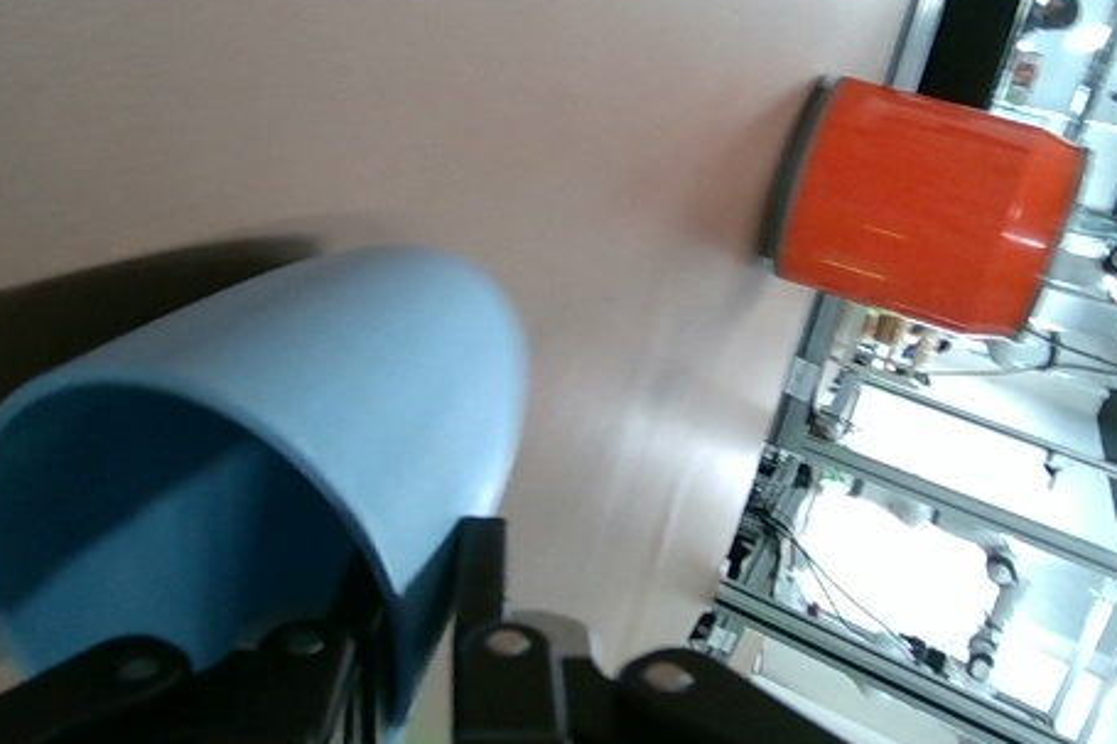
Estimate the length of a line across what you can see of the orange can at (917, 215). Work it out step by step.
Real size ≈ 16.7 cm
Endpoints: (889, 309), (951, 104)
Size in the image = √((951 - 889)² + (309 - 104)²) = 214 px
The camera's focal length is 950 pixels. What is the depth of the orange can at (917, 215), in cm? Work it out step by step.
Depth = focal length × real size / size in the image = 950 × 16.7 / 214 = 74.1 cm
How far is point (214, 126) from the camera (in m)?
0.185
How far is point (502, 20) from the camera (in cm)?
27.4
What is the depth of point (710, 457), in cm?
92.2
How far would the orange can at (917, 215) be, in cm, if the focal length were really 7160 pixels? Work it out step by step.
Depth = focal length × real size / size in the image = 7160 × 16.7 / 214 = 558.7 cm
